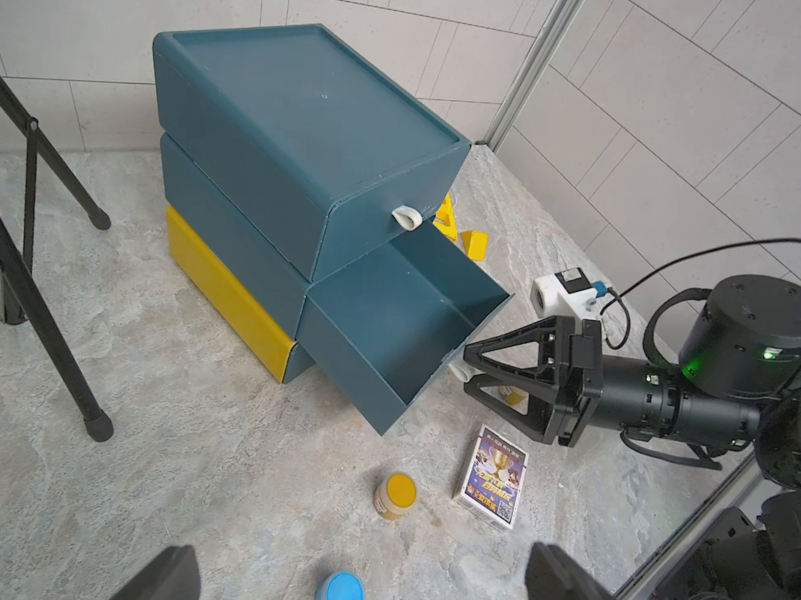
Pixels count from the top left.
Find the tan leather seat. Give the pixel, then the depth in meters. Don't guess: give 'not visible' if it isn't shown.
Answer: not visible
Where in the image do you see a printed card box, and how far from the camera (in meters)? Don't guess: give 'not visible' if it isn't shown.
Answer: [489, 477], 0.42 metres
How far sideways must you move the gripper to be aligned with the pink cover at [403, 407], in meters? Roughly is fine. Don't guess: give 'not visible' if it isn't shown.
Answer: not visible
